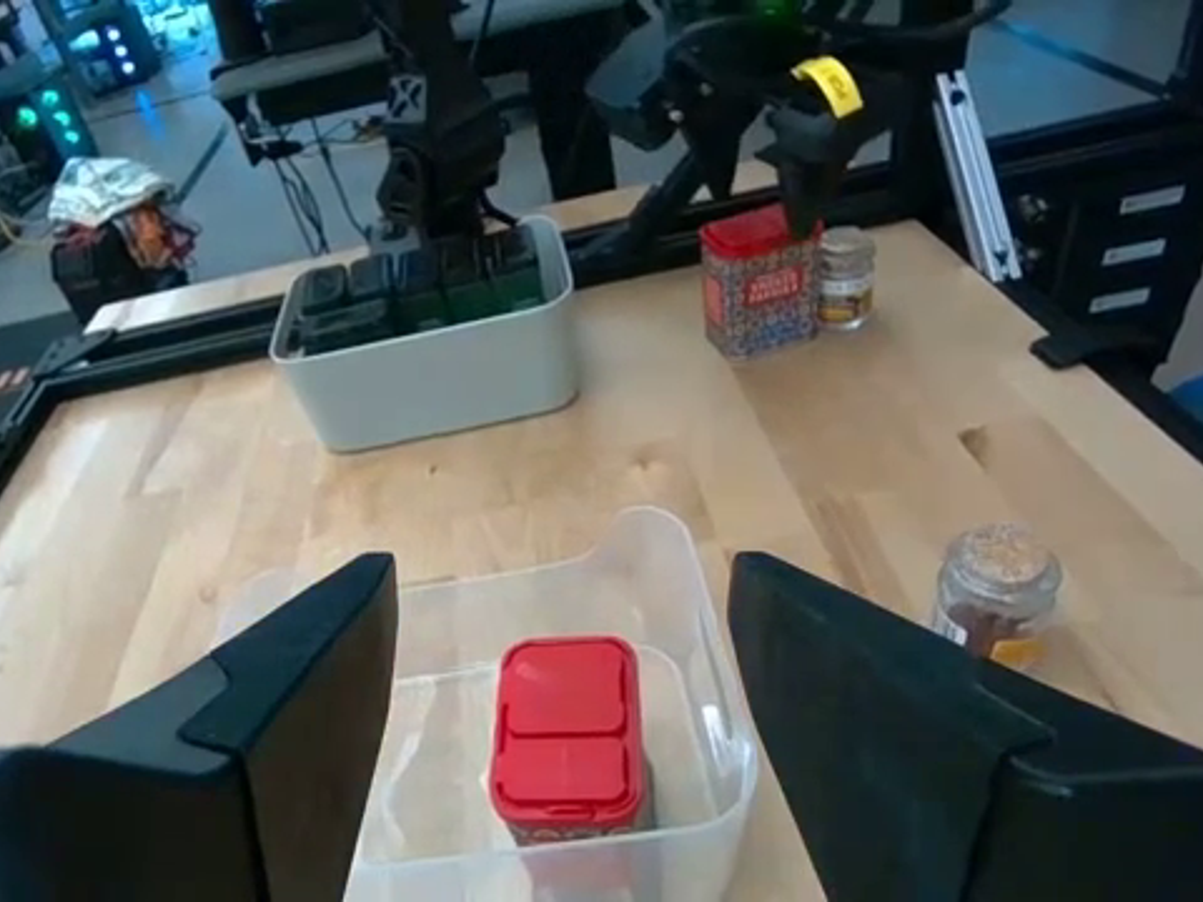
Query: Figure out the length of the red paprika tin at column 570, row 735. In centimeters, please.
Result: 6.6 cm
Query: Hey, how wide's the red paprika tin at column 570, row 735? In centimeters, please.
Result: 4.7 cm
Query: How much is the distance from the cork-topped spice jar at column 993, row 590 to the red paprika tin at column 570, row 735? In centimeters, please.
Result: 17.9 cm
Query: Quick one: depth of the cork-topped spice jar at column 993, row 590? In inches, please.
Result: 12.1 in
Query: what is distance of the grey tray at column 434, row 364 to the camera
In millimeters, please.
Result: 502 mm
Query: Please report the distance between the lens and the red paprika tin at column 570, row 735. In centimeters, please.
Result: 25.9 cm
